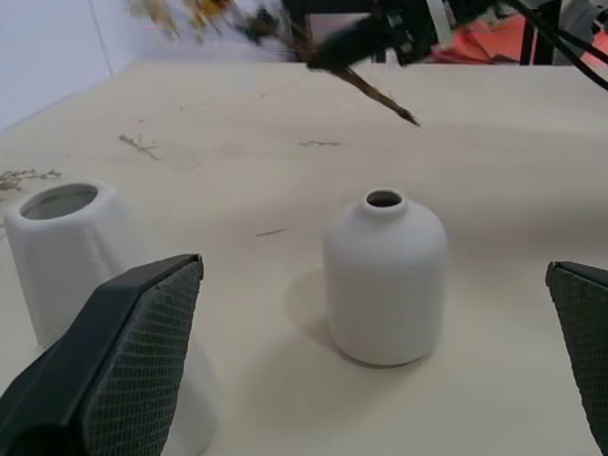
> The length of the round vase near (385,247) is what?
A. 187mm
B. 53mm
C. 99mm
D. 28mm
C
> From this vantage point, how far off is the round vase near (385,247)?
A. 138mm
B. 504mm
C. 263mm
C
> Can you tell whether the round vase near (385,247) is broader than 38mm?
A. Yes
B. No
A
